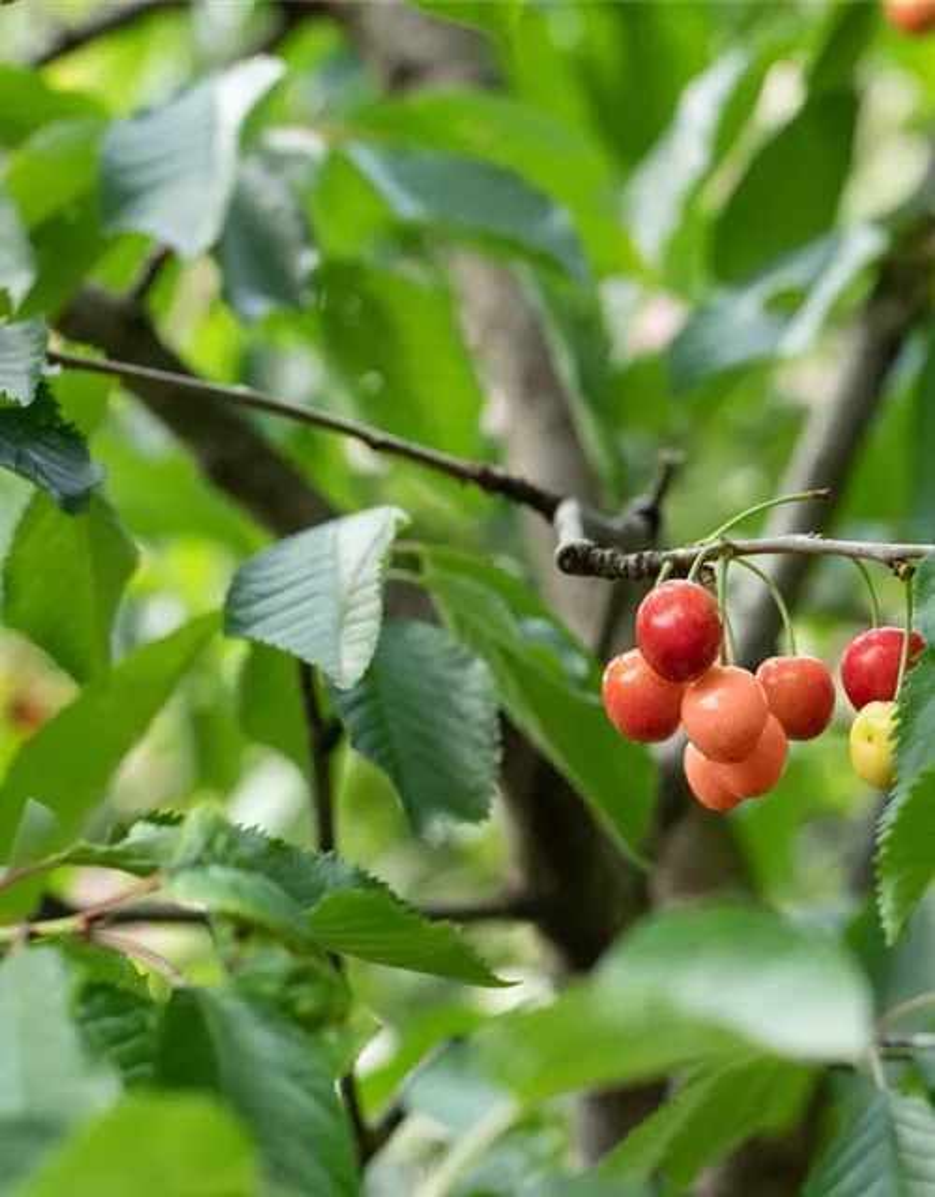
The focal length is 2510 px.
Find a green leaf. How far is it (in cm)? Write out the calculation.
Location: (690, 1005)
Endpoints: (485, 1046), (859, 971)
Apparent span = √((859 - 485)² + (1046 - 971)²) = 381 px
Actual span ≈ 5.2 cm
Depth = focal length · actual span / apparent span = 2510 · 5.2 / 381 = 34.3 cm
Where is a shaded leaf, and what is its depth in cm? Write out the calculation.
Location: (427, 722)
Endpoints: (389, 621), (462, 818)
Apparent span = √((462 - 389)² + (818 - 621)²) = 210 px
Actual span ≈ 4.5 cm
Depth = focal length · actual span / apparent span = 2510 · 4.5 / 210 = 53.8 cm
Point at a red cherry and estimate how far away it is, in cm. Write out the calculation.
Location: (679, 631)
Endpoints: (676, 582), (683, 679)
Apparent span = √((683 - 676)² + (679 - 582)²) = 97 px
Actual span ≈ 1.8 cm
Depth = focal length · actual span / apparent span = 2510 · 1.8 / 97 = 46.6 cm
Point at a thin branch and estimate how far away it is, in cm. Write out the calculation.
Location: (330, 425)
Endpoints: (53, 350), (561, 496)
Apparent span = √((561 - 53)² + (496 - 350)²) = 529 px
Actual span ≈ 11.5 cm
Depth = focal length · actual span / apparent span = 2510 · 11.5 / 529 = 54.6 cm
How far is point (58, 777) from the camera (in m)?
0.542
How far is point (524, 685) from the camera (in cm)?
55.8
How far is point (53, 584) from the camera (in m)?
0.541
